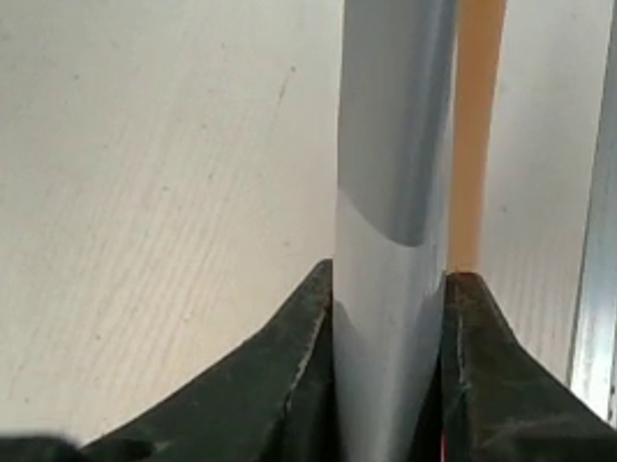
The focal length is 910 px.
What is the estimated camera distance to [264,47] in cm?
44.4

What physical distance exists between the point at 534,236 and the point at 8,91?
24.8 cm

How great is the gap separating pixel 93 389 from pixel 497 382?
30.5 cm

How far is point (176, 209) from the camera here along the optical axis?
409mm

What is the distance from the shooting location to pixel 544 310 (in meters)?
0.403

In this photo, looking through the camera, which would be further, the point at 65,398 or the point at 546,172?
the point at 546,172

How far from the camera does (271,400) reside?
0.092m

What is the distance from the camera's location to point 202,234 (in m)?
0.406

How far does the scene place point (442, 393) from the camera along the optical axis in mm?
103

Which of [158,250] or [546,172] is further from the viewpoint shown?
[546,172]

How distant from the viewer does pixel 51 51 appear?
43.4cm

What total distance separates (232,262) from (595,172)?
0.181 metres

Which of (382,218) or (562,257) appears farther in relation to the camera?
(562,257)

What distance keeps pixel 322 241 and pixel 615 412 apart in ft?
0.494

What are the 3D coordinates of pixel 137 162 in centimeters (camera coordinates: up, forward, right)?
(3.1, 41.6, -7.5)

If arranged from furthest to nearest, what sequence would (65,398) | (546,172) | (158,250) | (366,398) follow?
(546,172) > (158,250) > (65,398) > (366,398)

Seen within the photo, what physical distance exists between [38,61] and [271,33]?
0.108m

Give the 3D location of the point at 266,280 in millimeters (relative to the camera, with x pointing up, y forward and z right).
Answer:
(-21, 400, -17)

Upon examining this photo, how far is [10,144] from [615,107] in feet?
0.949

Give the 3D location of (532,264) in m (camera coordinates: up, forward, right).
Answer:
(-0.016, 0.412, 0.104)

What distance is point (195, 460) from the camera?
0.076m

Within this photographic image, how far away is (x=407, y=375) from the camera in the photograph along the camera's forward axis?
0.351 feet

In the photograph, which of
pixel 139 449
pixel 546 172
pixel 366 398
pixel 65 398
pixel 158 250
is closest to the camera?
pixel 139 449
